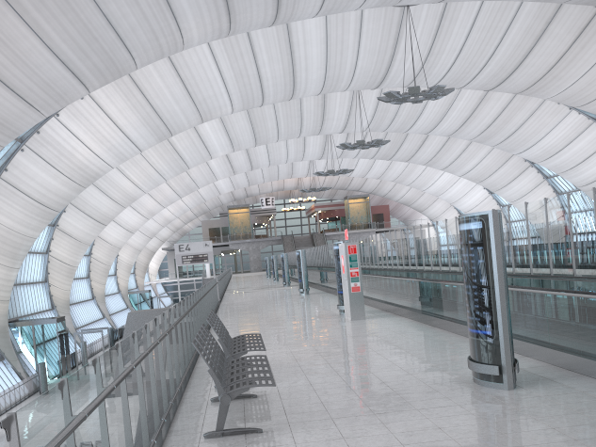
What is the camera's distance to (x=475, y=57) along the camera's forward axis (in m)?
48.9

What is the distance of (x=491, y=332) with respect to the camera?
8730mm

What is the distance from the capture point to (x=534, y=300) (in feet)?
35.4

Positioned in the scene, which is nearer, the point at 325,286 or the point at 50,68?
the point at 50,68

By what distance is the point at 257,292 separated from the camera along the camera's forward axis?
42.6m

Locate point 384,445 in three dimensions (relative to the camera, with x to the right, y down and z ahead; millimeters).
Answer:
(697, 1787, 6643)

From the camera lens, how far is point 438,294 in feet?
52.4

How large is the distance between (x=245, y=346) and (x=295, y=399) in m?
1.87

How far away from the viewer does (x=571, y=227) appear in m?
13.2

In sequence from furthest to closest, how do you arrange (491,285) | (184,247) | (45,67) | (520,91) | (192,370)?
(520,91), (184,247), (45,67), (192,370), (491,285)

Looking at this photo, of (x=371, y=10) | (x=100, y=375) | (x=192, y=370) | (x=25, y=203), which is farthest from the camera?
(x=25, y=203)

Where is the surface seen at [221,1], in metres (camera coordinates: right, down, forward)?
(-2.78, -8.11, 30.89)

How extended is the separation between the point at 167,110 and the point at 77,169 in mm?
6197

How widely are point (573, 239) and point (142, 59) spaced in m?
23.9

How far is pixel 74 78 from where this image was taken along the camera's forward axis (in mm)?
31474

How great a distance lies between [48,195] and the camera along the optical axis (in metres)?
48.1

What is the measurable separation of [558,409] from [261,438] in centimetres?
268

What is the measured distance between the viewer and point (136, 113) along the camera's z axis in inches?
1839

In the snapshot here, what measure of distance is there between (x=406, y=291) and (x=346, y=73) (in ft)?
106

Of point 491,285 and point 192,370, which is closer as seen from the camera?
point 491,285

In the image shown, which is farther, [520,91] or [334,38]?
[520,91]

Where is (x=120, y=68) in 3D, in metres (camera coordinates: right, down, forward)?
(-6.93, -6.07, 33.05)

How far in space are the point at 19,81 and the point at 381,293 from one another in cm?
1568
